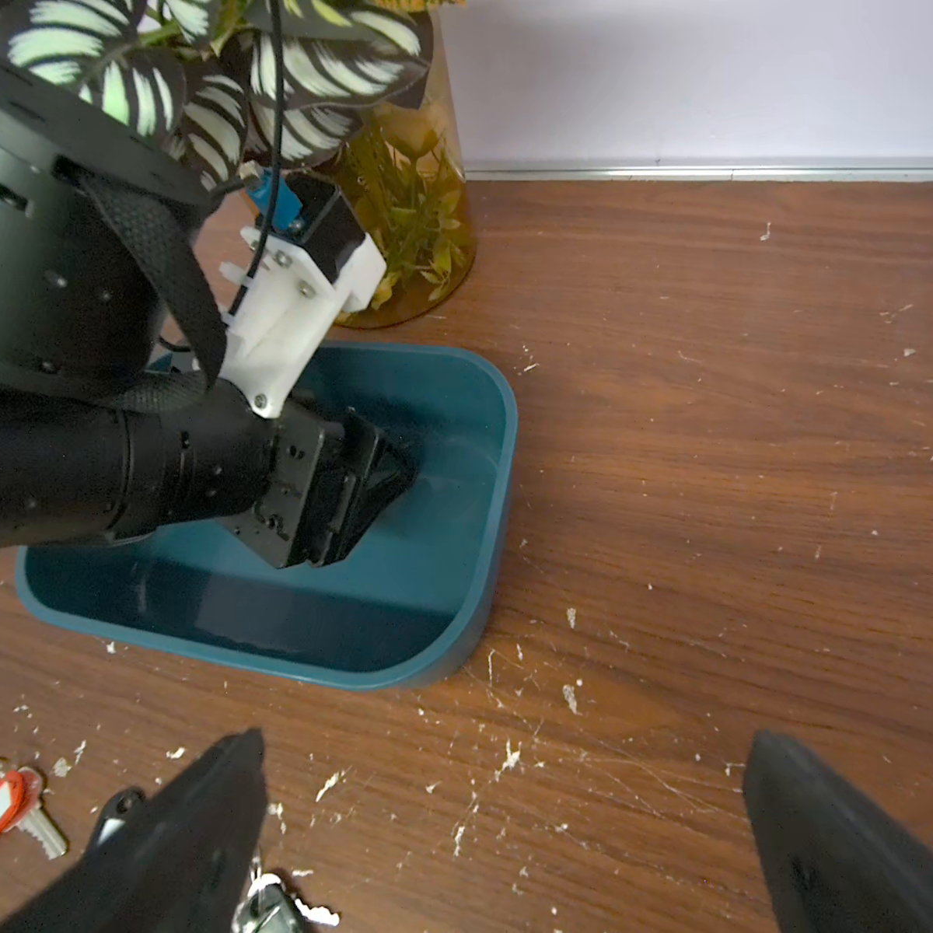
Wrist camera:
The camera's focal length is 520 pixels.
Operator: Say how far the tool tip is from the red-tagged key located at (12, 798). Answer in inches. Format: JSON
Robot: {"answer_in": 12.5}
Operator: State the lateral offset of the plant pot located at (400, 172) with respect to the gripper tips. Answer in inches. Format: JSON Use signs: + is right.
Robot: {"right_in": -2.1}
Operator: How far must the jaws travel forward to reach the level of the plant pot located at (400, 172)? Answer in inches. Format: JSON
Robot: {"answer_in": 12.3}
